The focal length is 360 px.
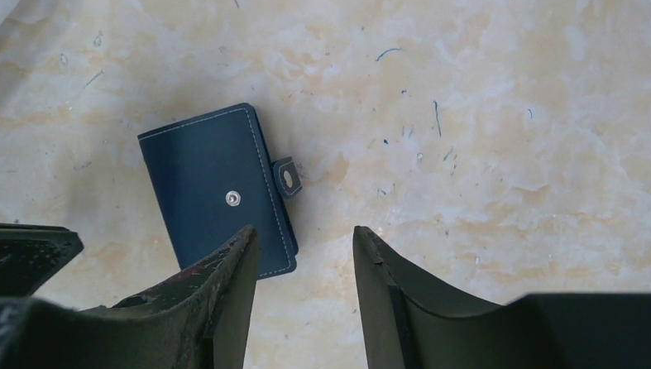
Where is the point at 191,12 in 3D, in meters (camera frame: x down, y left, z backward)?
(-0.111, 0.087, -0.226)

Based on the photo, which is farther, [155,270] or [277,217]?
[155,270]

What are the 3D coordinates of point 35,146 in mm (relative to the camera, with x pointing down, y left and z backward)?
(-24, 188, -224)

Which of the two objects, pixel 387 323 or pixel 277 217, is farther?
pixel 277 217

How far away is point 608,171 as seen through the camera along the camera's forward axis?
258 mm

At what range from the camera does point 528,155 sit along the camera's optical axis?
0.252m

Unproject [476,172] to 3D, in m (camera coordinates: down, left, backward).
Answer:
(-0.008, -0.105, -0.250)

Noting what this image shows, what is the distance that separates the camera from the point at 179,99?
23.0 centimetres

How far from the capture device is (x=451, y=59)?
9.54 inches

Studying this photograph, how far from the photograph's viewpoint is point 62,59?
22.2cm

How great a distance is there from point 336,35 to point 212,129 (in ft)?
0.337

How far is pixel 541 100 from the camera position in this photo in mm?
250

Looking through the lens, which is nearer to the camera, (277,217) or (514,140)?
(277,217)

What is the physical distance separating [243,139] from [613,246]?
0.272 meters

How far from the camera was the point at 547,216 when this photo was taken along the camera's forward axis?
256mm

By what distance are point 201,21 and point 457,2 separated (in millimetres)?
170

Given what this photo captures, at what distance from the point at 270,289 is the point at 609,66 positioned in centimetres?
28.2

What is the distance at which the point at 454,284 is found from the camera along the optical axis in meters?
0.255

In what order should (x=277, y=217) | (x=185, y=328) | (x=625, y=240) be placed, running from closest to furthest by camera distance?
(x=185, y=328), (x=277, y=217), (x=625, y=240)

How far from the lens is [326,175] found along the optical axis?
0.792ft

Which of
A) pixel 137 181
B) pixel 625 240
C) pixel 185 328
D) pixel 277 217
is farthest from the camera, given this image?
pixel 625 240

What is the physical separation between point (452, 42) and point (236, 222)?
7.26 inches

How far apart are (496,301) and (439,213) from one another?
78 mm
